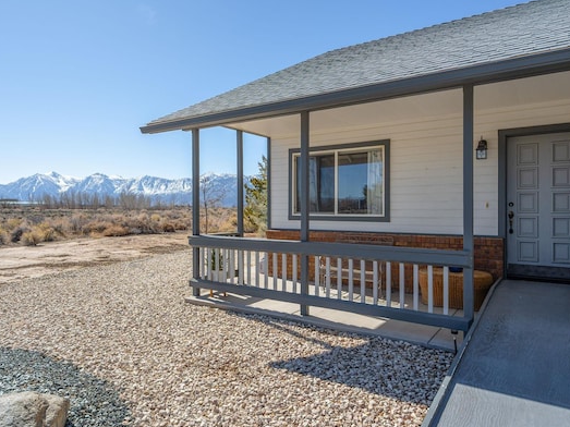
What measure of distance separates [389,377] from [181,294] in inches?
174

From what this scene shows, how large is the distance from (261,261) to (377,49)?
17.7ft

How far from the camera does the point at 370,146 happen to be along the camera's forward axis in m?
6.74

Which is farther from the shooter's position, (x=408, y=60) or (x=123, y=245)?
(x=123, y=245)

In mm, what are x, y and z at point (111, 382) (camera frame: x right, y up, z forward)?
(-1607, -1570, 3257)

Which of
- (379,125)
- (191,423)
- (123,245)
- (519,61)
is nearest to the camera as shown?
(191,423)

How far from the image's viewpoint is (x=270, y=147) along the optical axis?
7.77 meters

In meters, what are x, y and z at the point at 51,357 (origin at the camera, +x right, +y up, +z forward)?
(-2.54, -1.57, 3.81)

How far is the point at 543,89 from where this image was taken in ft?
15.4

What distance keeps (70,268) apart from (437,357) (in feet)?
31.4

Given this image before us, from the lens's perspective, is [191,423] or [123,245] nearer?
[191,423]

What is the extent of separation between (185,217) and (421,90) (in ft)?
86.8

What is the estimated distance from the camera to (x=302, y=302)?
5.09m

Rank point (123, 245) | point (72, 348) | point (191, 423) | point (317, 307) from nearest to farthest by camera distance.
point (191, 423)
point (72, 348)
point (317, 307)
point (123, 245)

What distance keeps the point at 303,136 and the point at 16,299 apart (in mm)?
6025

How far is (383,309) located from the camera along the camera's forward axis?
14.8 ft

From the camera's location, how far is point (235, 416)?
272 cm

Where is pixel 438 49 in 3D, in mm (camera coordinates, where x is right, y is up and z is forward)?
(2016, 2159, 4819)

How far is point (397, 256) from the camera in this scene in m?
4.33

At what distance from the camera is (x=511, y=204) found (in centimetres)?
569

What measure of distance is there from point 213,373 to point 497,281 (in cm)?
433

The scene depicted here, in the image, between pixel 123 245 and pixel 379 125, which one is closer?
pixel 379 125

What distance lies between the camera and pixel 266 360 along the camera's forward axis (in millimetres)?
3787
